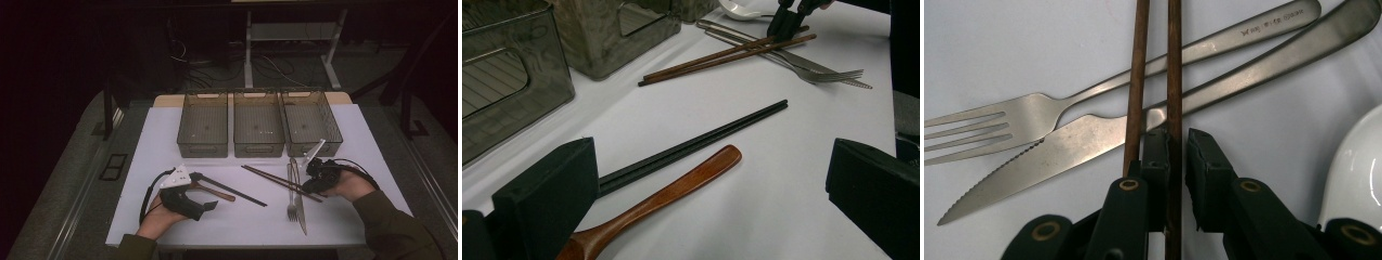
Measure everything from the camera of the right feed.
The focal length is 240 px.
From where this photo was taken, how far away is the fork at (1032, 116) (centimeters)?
11.4 centimeters
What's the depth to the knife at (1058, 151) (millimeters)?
113 millimeters
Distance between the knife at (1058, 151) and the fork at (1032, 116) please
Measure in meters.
0.021 meters
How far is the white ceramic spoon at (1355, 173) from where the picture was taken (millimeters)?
100 millimeters
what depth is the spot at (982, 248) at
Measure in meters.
0.117 meters
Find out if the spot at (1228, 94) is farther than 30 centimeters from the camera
no
